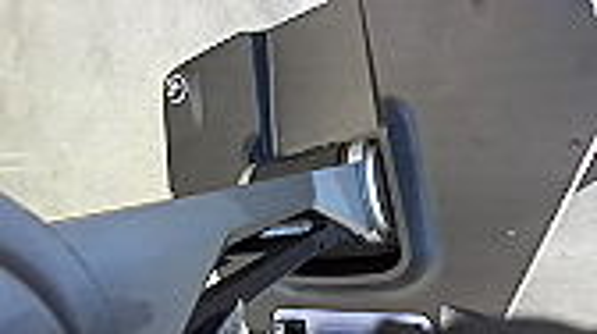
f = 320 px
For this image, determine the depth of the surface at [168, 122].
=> About 620 mm
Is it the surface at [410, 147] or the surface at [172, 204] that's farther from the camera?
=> The surface at [410, 147]
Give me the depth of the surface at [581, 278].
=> About 557 mm
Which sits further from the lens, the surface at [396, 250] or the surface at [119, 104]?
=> The surface at [119, 104]
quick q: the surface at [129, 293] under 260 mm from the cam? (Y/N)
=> Y
